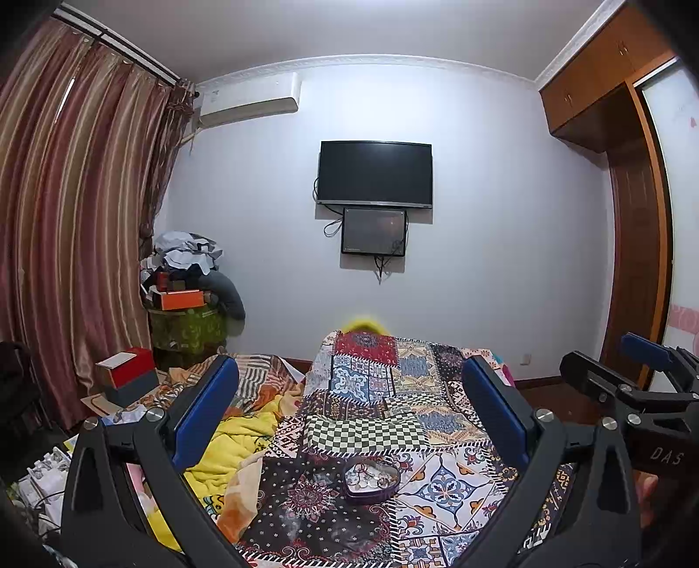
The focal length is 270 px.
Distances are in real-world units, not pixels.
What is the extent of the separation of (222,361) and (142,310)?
6.064ft

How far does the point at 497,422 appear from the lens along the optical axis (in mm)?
80

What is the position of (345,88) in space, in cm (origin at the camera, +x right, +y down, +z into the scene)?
(-3.9, -143.4, 162.3)

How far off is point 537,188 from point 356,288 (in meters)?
1.534

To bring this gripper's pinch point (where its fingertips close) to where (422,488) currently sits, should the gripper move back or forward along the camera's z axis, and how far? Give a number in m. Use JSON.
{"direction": "forward", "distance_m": 0.224}

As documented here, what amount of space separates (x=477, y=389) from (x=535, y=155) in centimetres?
220.9

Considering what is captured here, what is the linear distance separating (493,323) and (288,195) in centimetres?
166.3

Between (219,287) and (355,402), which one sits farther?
(219,287)

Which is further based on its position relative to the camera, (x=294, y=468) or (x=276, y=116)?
(x=276, y=116)

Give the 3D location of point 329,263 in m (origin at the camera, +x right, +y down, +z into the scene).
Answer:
(-0.137, -0.117, 1.744)

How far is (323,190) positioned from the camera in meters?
1.646

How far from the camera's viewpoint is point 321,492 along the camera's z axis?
1.117 feet

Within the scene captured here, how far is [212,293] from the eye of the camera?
5.157 feet

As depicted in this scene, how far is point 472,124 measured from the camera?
1559 mm

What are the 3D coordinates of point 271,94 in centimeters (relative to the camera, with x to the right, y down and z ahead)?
(-57.0, -135.7, 154.0)

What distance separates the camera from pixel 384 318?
1749 mm

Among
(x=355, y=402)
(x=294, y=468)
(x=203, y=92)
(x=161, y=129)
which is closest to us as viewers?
(x=294, y=468)

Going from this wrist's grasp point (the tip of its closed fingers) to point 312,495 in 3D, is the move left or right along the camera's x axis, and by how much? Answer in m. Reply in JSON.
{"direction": "left", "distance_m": 0.061}

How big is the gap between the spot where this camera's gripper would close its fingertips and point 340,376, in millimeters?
735

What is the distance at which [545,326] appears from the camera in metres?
1.637

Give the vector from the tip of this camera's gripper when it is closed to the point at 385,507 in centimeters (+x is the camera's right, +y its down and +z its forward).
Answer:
(5.6, 32.3, 18.2)

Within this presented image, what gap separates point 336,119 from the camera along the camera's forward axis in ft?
5.420

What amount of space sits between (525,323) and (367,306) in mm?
1185

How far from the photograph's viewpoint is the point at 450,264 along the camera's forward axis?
1.666m

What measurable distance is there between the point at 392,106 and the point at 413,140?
31.8cm

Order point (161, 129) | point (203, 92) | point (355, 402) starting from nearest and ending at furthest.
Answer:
point (355, 402)
point (161, 129)
point (203, 92)
